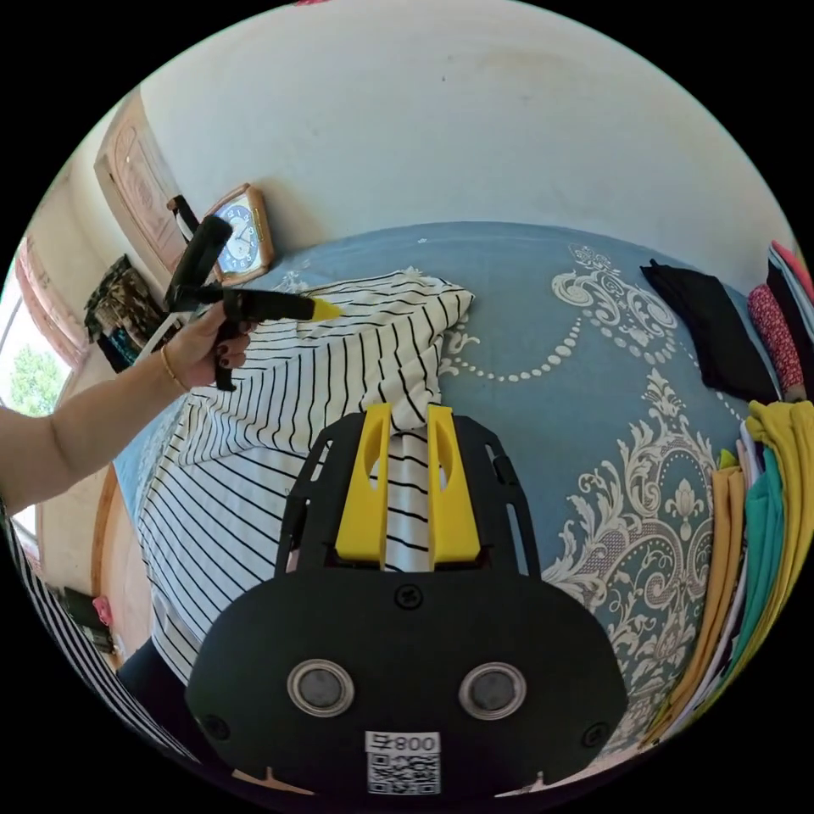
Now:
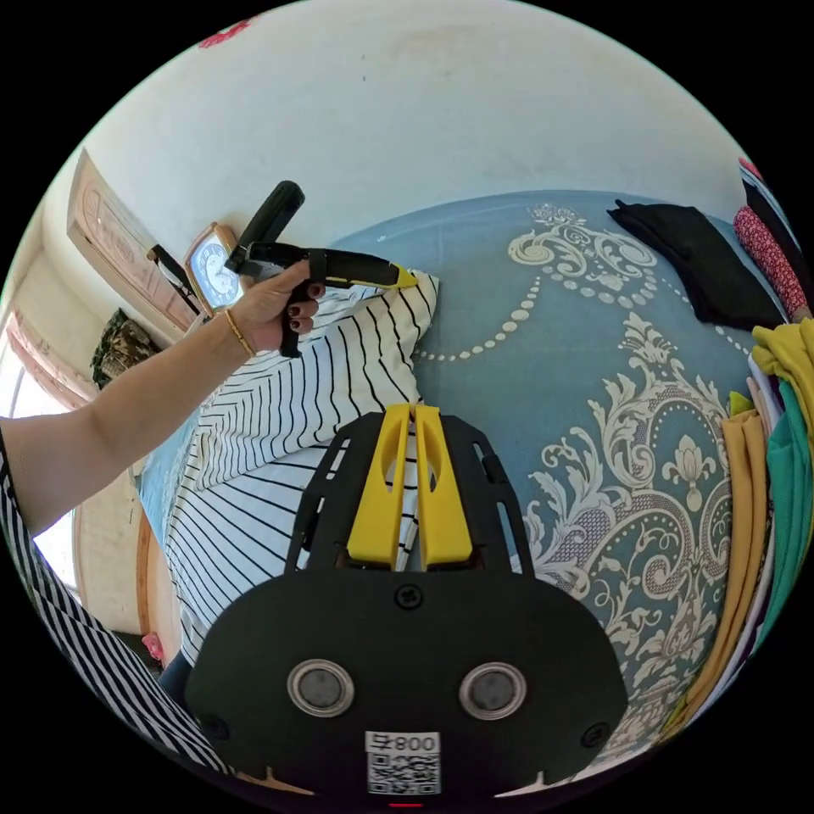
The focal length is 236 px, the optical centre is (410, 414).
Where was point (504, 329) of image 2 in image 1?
[549, 361]
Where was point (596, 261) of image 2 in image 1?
[628, 314]
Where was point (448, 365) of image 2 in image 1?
[496, 384]
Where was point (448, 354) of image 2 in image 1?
[497, 373]
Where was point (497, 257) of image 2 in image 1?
[541, 289]
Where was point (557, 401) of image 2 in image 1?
[592, 435]
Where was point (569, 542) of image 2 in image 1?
[594, 557]
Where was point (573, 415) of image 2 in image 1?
[604, 450]
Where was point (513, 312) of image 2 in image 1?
[557, 347]
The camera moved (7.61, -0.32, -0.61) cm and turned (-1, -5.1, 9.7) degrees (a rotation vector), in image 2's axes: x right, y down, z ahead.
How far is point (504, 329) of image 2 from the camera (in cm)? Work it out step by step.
In image 1: (549, 361)
Lens distortion: too large to triangulate
Depth by eye ≈ 26.0 cm
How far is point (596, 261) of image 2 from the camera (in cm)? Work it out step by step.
In image 1: (628, 314)
Lens distortion: too large to triangulate
Depth by eye ≈ 25.2 cm
